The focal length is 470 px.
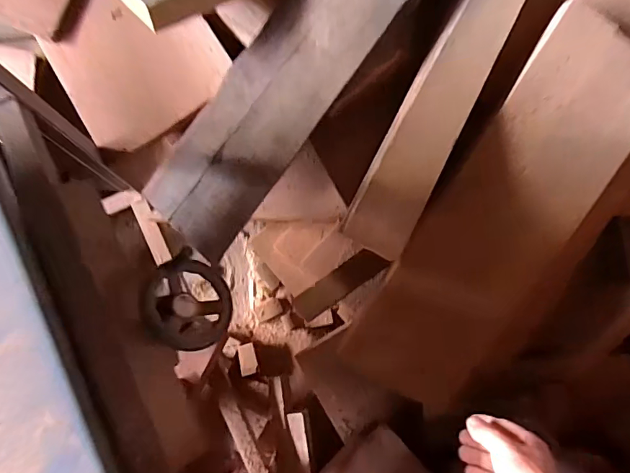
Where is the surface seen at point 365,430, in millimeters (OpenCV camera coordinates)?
(110, 420, 1010)

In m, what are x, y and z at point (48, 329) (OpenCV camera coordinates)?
(-0.257, 0.089, 0.448)

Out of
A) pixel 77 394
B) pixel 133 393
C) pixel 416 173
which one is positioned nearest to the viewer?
pixel 77 394

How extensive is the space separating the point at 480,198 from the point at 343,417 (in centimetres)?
55.4

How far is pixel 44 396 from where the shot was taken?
0.441 meters

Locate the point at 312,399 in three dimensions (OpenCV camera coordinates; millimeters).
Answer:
(-6, 367, 1045)

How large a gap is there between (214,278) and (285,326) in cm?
57.3

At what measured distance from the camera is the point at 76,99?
899mm

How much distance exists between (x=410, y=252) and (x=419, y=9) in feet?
1.397

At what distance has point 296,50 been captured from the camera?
0.787 meters

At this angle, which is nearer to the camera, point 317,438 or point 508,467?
point 508,467

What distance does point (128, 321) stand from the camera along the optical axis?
579 millimetres

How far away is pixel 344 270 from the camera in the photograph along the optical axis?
93.8cm

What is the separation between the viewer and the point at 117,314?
57.2 centimetres

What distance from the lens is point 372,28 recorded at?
0.773 m

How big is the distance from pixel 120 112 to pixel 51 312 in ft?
1.800

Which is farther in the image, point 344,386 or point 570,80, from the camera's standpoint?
point 344,386

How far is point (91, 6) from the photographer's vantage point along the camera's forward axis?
928 millimetres

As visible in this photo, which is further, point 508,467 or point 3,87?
point 3,87

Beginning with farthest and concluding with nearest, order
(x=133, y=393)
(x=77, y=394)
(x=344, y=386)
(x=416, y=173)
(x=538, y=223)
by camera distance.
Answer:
(x=344, y=386) > (x=538, y=223) > (x=416, y=173) > (x=133, y=393) > (x=77, y=394)

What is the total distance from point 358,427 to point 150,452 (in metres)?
0.586

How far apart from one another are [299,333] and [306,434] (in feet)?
0.785

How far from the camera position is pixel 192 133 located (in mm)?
803
